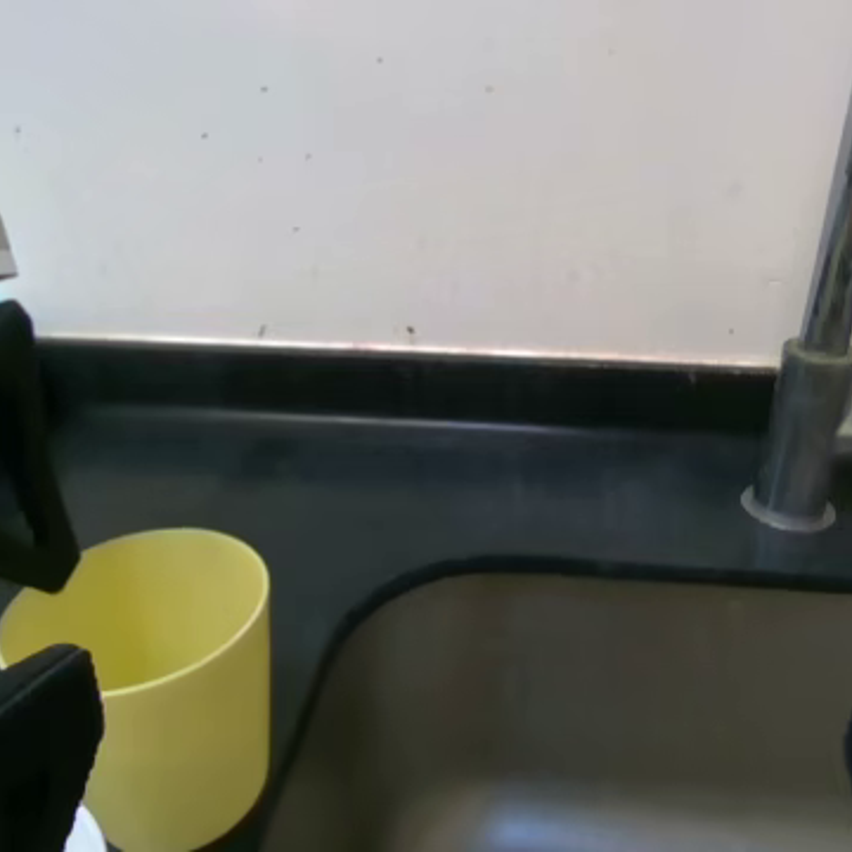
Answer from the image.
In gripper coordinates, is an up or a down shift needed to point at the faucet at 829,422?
down
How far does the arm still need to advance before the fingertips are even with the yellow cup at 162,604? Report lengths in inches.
5.1
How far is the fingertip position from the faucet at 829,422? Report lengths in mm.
339
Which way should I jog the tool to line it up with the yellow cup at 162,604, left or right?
left
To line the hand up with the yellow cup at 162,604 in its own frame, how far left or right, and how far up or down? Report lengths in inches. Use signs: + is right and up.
(-4.4, -4.1)
